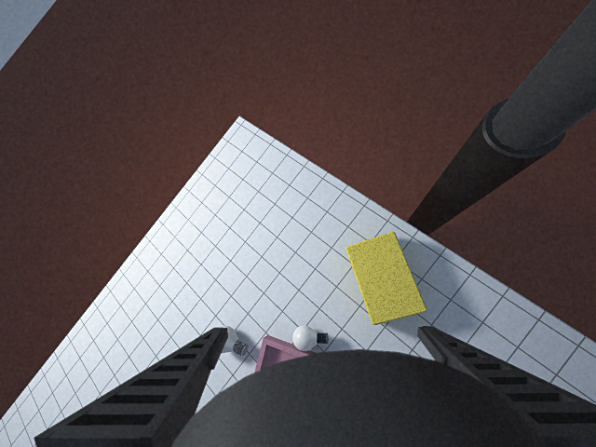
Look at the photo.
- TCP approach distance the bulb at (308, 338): 18.2 centimeters
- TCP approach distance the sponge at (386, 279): 18.0 centimeters
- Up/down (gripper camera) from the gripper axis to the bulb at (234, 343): down
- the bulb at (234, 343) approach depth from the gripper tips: 20.6 centimeters
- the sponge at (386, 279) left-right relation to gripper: right
